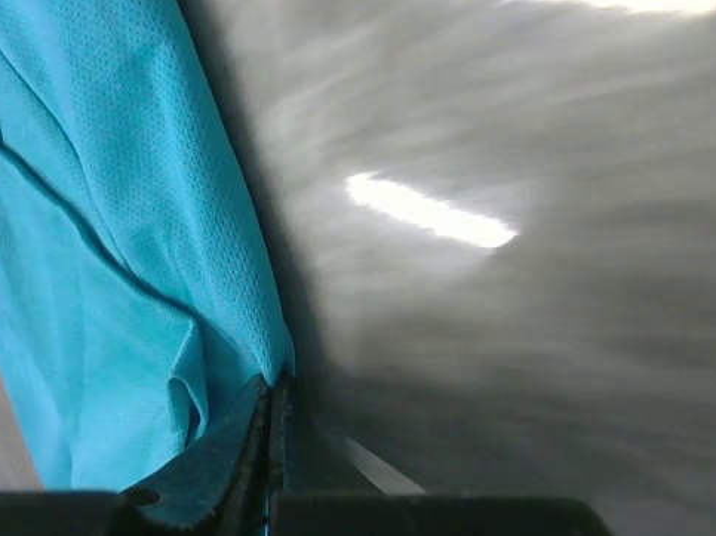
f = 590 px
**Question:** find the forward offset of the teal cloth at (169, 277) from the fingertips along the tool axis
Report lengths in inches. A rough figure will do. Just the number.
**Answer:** 1

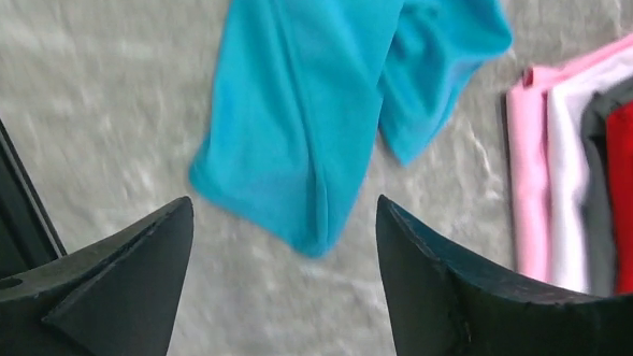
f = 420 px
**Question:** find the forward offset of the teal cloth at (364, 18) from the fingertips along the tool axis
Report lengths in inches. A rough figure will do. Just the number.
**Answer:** 5

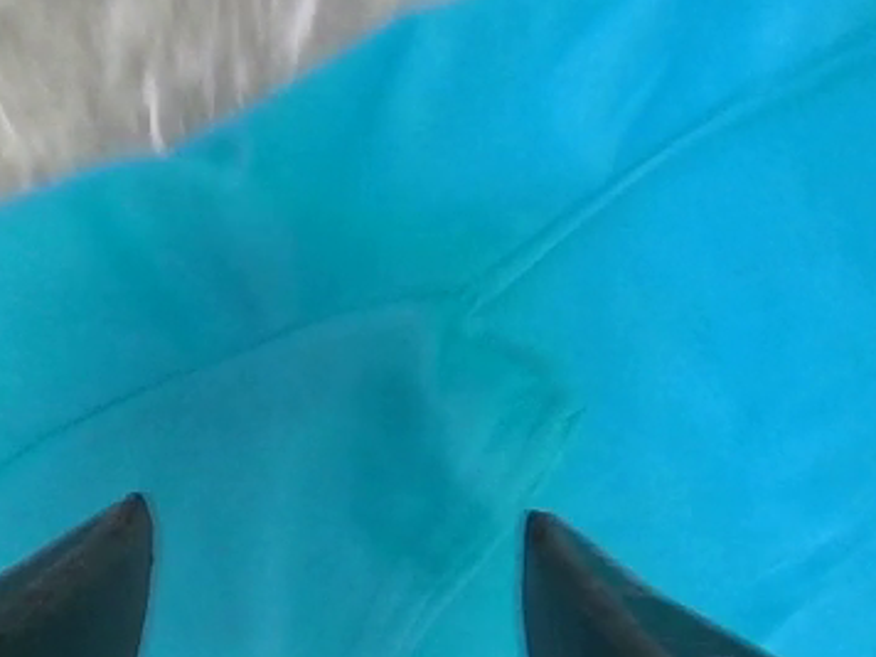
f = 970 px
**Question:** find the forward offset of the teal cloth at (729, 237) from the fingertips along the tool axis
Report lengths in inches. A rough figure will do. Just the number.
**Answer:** 7

